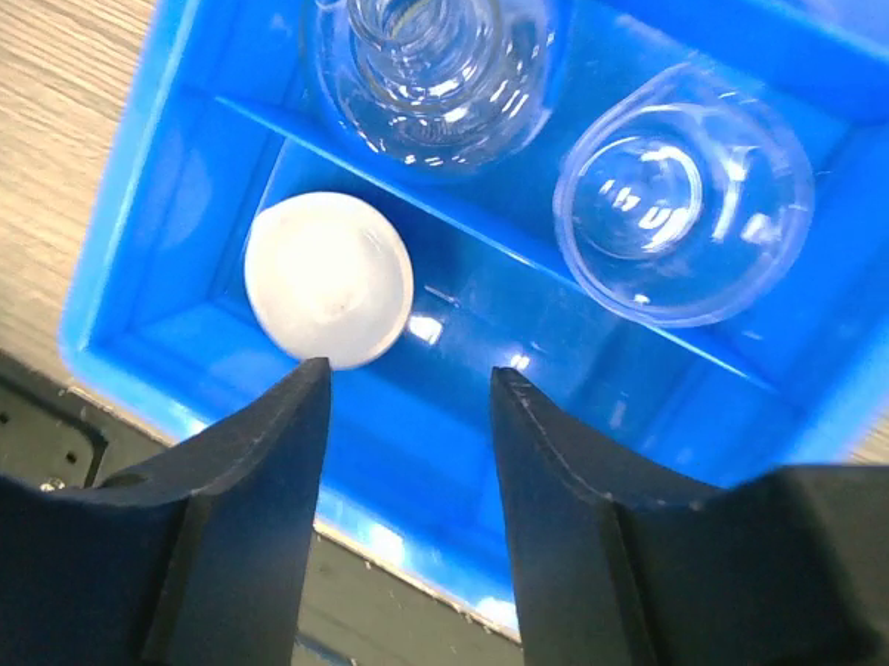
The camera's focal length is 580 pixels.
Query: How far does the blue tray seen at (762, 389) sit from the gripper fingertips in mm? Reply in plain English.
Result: That's about 99 mm.
